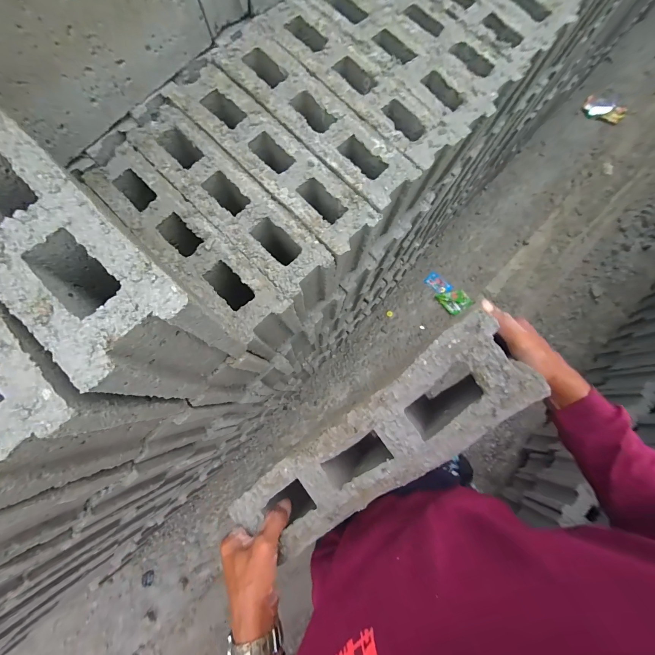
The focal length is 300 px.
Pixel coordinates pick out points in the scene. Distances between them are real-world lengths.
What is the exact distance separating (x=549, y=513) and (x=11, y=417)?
1183 mm

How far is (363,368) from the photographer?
1.430 m

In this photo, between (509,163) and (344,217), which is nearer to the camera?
(344,217)

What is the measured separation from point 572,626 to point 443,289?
1453 mm

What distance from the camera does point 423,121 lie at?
50.7 centimetres

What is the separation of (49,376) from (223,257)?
279 millimetres

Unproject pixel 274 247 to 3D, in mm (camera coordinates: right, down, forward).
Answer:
(-94, -142, 542)

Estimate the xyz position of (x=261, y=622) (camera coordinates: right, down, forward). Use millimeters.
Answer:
(-70, 316, 326)

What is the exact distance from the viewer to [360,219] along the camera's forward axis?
46.9cm

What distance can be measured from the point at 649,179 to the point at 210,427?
242.3cm

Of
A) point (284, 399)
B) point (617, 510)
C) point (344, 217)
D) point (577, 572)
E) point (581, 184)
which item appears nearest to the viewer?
point (577, 572)

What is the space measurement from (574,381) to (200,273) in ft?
1.647

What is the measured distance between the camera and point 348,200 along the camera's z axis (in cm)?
47.5

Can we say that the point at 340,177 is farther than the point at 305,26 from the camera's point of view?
No

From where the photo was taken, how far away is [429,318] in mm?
1492

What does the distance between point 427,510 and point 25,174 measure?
0.540 metres

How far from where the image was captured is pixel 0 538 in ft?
0.877

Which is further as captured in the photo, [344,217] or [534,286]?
[534,286]

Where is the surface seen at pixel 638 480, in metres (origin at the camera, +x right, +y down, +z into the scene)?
(0.315, 0.154, 0.308)

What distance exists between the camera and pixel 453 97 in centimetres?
53.5

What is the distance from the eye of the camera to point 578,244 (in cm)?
156.1

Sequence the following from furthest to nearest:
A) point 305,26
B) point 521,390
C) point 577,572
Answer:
point 305,26
point 521,390
point 577,572

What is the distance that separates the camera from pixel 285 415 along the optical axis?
1377mm
